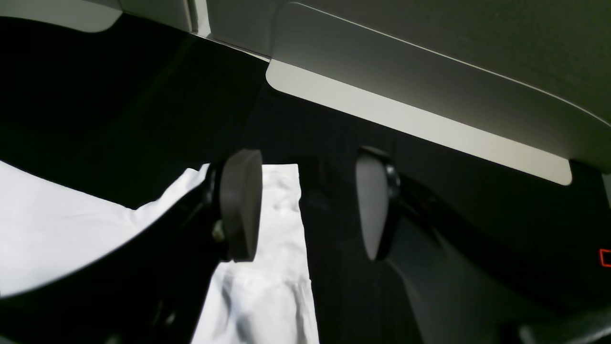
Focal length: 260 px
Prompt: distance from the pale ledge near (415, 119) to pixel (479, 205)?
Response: 0.160 meters

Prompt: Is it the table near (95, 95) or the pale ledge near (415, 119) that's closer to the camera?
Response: the table

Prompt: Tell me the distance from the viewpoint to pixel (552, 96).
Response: 0.362 meters

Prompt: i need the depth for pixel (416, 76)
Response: 0.387 meters

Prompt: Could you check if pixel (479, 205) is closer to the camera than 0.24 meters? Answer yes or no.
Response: no

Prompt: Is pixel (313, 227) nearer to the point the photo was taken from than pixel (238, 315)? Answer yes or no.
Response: no

